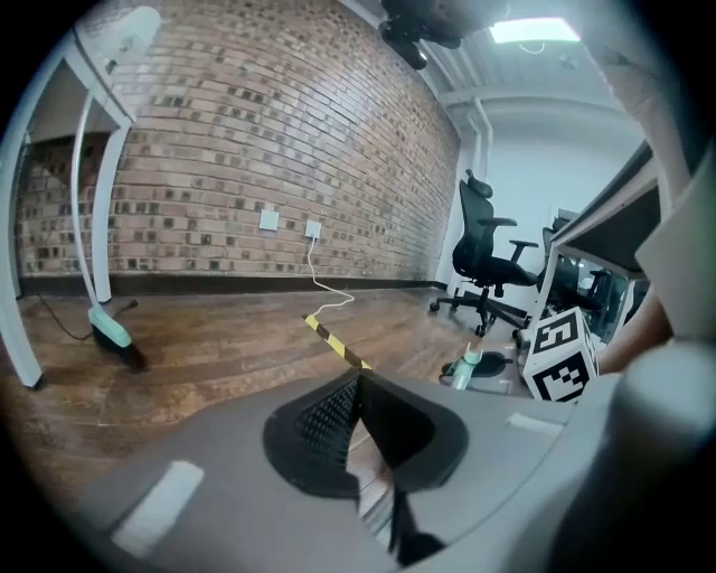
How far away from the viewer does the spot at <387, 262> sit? 146.6 cm
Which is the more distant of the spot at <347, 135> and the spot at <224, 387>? the spot at <347, 135>
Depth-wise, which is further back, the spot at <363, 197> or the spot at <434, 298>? the spot at <434, 298>
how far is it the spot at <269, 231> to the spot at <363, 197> 66.7 cm
